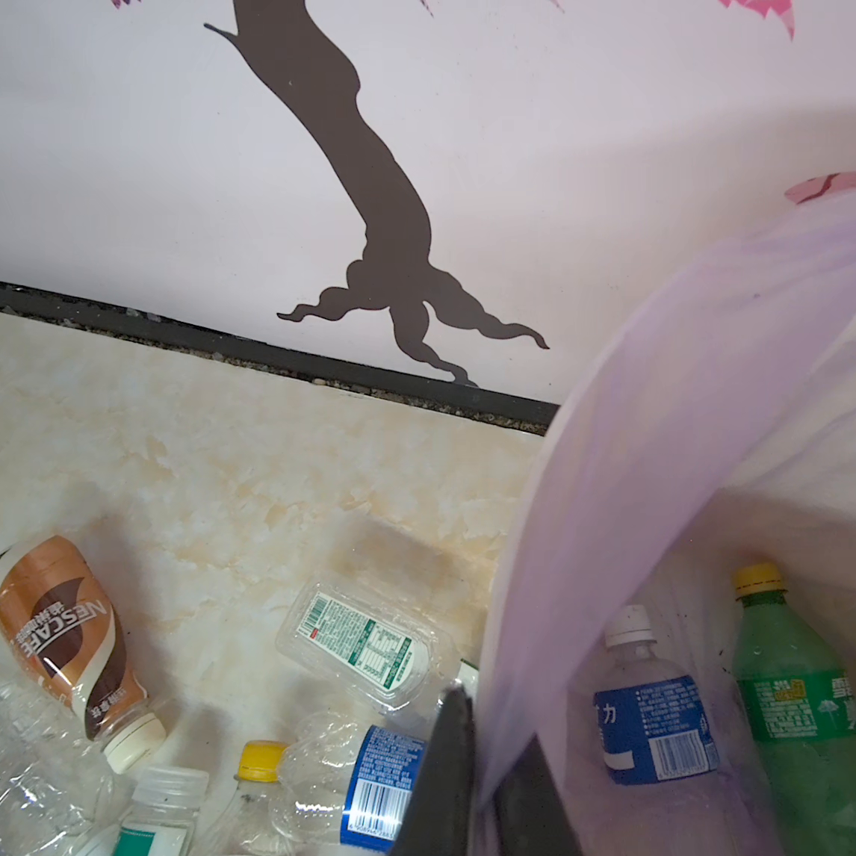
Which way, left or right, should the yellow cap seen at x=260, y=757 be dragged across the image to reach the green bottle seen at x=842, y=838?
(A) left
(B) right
(B)
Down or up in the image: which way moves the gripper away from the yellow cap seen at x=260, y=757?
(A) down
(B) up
(B)
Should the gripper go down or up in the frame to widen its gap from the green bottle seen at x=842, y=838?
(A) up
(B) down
(A)
